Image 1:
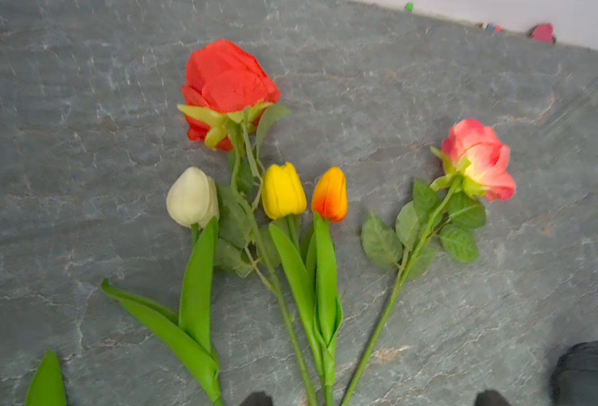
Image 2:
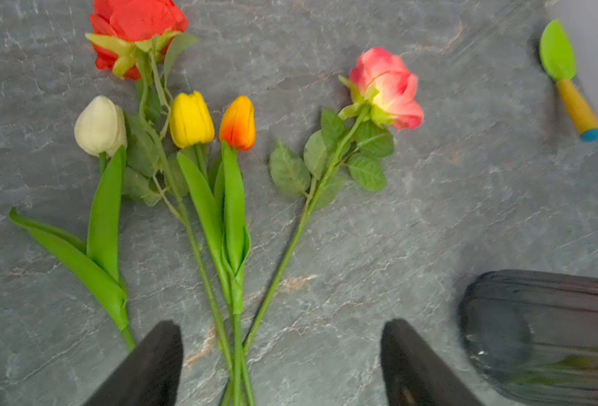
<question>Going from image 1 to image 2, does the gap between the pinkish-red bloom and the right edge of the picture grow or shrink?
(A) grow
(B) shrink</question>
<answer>(A)</answer>
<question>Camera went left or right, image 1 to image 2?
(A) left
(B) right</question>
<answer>(B)</answer>
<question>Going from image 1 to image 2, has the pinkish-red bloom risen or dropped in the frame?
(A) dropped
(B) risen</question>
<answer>(B)</answer>
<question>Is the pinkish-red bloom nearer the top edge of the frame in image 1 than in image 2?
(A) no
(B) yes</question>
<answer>(A)</answer>
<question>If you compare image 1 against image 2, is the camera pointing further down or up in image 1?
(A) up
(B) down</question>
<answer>(A)</answer>
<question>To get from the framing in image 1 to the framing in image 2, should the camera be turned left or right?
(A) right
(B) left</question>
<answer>(A)</answer>
